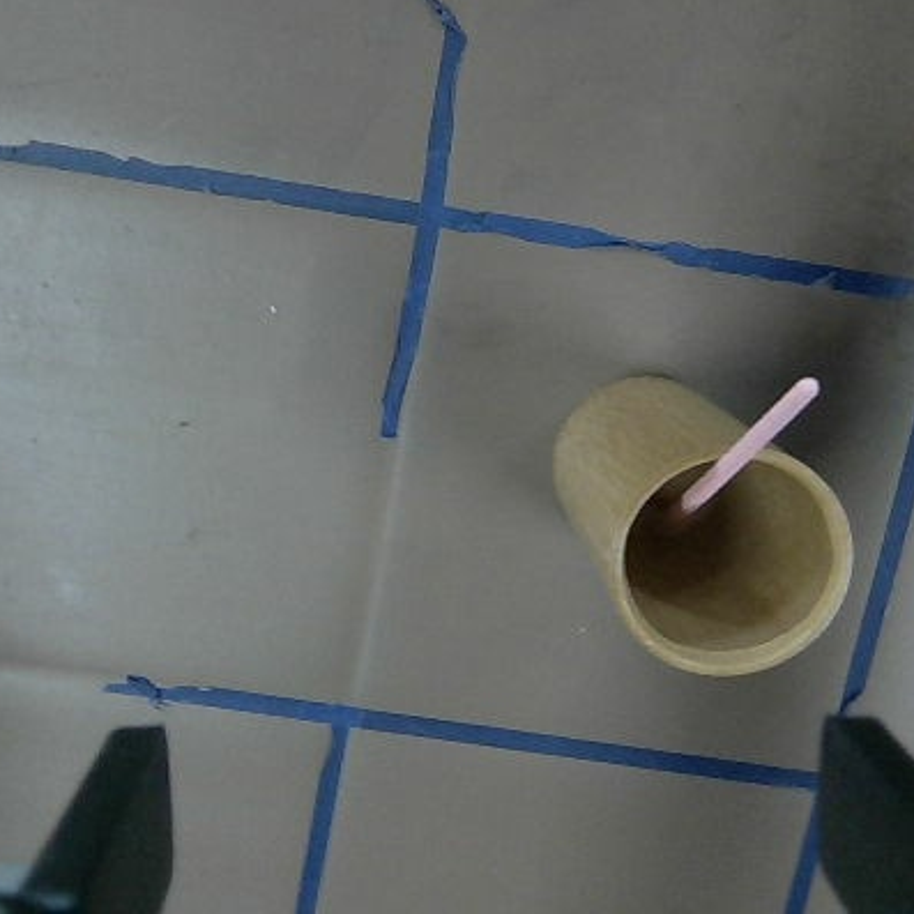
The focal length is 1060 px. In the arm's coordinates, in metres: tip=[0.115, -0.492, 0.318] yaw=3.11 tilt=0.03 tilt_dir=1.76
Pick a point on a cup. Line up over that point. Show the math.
Cup: pixel (724, 592)
Where the gripper would land: (435, 405)
Gap right in the picture ~ 0.110 m
Gap up in the picture ~ -0.065 m
Picture right, in the arm's axes = (cos(yaw), sin(yaw)) = (cos(3.11), sin(3.11)) = (-1.000, 0.032)
Picture up, in the arm's axes = (-sin(yaw), cos(yaw)) = (-0.032, -1.000)
Move = gap right * picture right + gap up * picture up = 0.110 * (-1.000, 0.032) + (-0.065) * (-0.032, -1.000) = (-0.108, 0.069) m
Goal = tip + move = (0.115, -0.492) + (-0.108, 0.069) = (0.007, -0.423) m
Distance to move = sqrt((-0.108)**2 + 0.069**2) = 0.128 m
Lined up already (within 0.02 m)? 0.128 >= 0.02, so no
